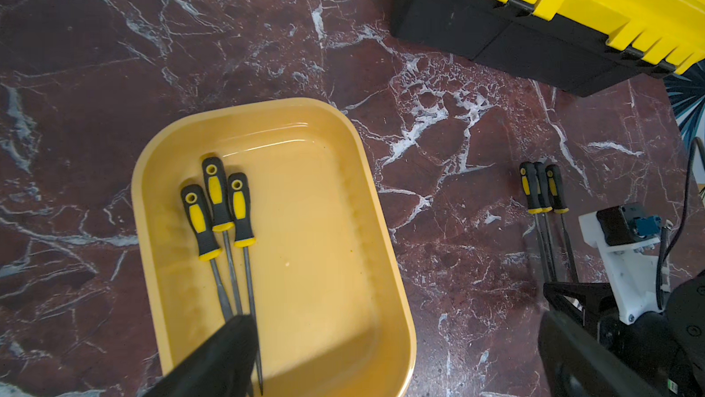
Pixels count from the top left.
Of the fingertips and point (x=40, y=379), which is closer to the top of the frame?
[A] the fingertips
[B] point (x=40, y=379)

A

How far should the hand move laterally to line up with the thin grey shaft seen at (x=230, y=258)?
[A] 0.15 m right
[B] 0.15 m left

B

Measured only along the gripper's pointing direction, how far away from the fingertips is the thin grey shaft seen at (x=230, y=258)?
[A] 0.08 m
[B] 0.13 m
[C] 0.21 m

B

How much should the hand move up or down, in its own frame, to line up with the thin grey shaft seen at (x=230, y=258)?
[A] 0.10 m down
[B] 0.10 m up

A

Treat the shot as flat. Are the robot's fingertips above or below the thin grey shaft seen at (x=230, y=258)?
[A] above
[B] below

B

